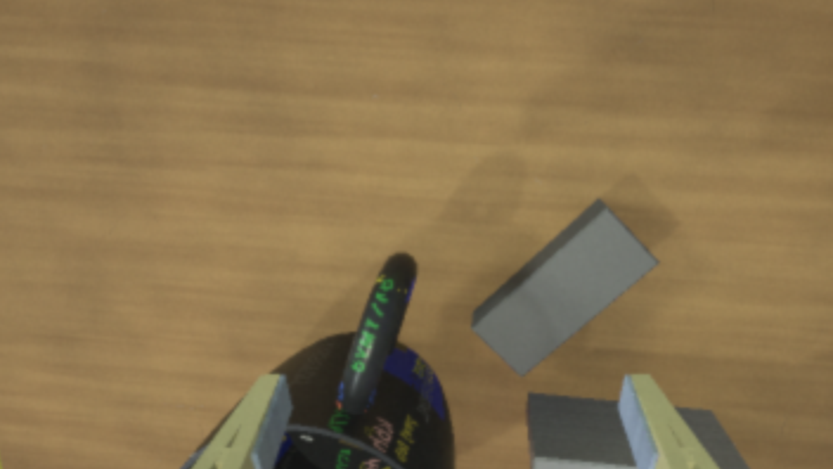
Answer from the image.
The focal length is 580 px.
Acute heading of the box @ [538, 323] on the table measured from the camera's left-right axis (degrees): 46
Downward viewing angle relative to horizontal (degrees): 74
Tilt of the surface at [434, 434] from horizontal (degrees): 87
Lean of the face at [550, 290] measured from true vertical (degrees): 90
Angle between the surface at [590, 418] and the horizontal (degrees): 90
